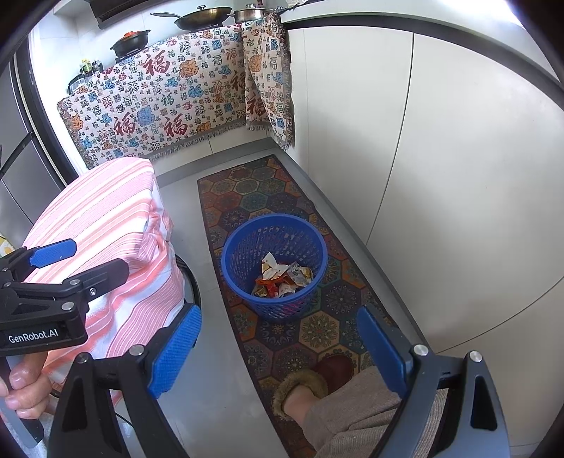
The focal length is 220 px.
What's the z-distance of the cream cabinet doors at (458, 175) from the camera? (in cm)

25.9 centimetres.

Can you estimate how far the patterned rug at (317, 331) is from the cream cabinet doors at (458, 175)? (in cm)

54.3 centimetres.

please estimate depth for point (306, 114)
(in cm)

66.7 centimetres.

